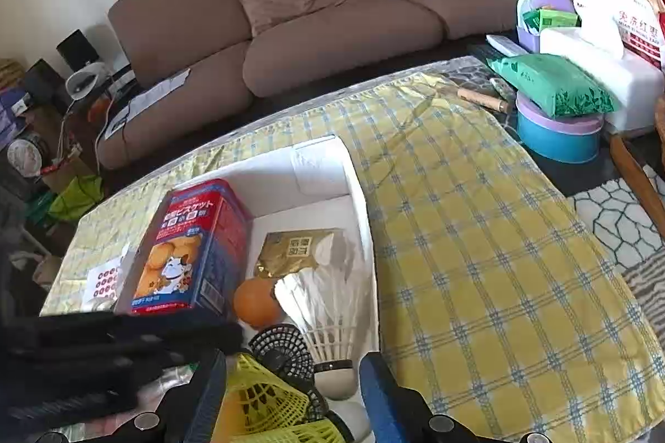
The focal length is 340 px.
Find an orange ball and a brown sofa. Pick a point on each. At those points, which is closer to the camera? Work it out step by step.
Orange ball: pixel (255, 302), depth ≈ 26.3 cm
Brown sofa: pixel (289, 29), depth ≈ 98.7 cm
Compare the depths: 26.3 < 98.7
Closer to the camera: orange ball
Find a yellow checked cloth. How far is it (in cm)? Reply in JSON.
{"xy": [493, 255], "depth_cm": 24.0}
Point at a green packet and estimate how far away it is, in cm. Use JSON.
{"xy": [554, 84], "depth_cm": 21.9}
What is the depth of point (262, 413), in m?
0.21
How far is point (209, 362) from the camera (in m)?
0.11
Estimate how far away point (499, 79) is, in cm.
35.4
